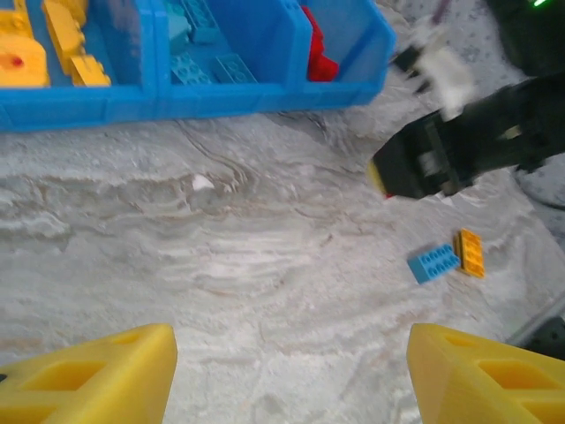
If this photo were printed and then turned round through a half circle, which side would the yellow square plastic brick @ [468, 247] be on, right or left?
Answer:
Left
If the photo were rotated a quarter turn clockwise, would the blue three-compartment bin @ [177, 57] end up nearer the top or bottom?
Answer:
Top
